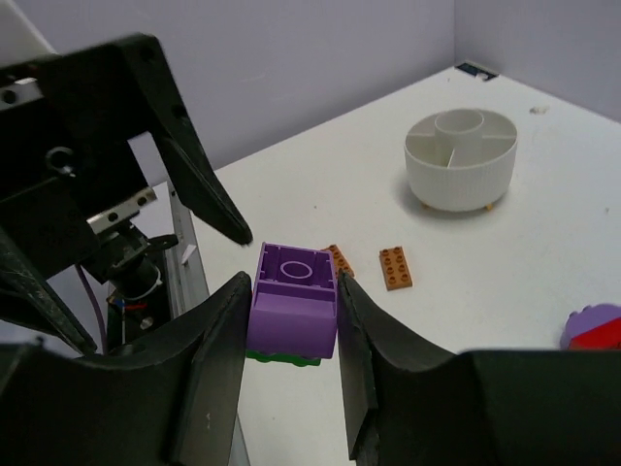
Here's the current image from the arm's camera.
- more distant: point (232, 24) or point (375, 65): point (375, 65)
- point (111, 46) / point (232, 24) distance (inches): 22.9
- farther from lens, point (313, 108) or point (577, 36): point (313, 108)
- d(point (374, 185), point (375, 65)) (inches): 14.2
